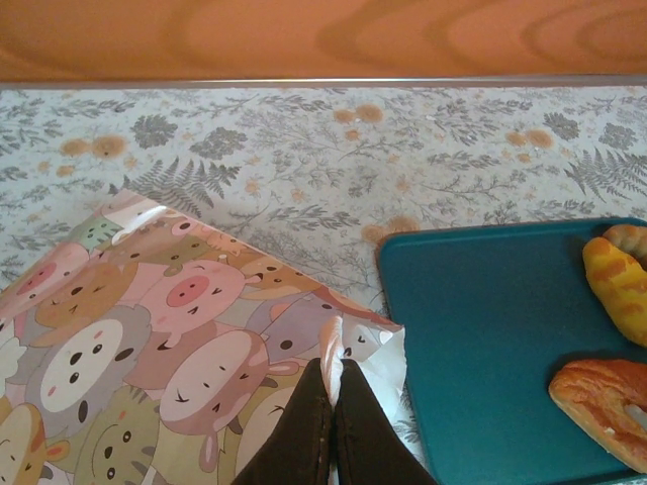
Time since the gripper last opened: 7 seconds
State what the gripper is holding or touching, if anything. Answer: Cartoon animal paper
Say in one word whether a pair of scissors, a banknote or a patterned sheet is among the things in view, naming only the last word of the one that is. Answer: Sheet
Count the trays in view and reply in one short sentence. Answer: There is one tray in view.
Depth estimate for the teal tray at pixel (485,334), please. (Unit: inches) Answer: 16.2
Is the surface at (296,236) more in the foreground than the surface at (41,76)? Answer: Yes
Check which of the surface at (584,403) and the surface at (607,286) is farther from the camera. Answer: surface at (607,286)
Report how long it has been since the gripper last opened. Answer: 7 seconds
